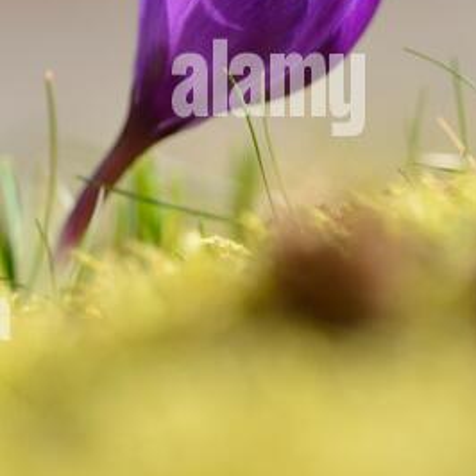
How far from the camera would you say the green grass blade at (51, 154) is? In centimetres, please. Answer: 36.2 cm.
